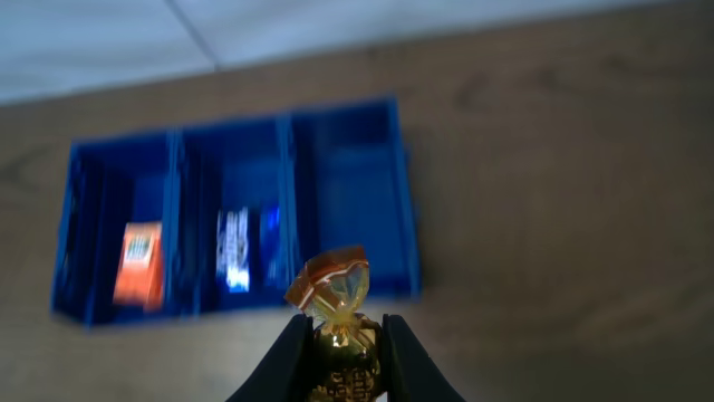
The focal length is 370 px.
**Question:** Order the gold-wrapped candy at column 333, row 293 and the tray at column 351, row 191 by distance to the camera: which is closest?
**Answer:** the gold-wrapped candy

**Question:** Based on this photo, what's the distance between the tray at column 351, row 191 and the gold-wrapped candy at column 333, row 293?
**Answer:** about 29.6 centimetres

**Question:** What's your best estimate of how long the tray at column 351, row 191 is?
**Answer:** about 29.0 centimetres

**Question:** Tell me how wide the tray at column 351, row 191 is.
**Answer:** about 16.8 centimetres

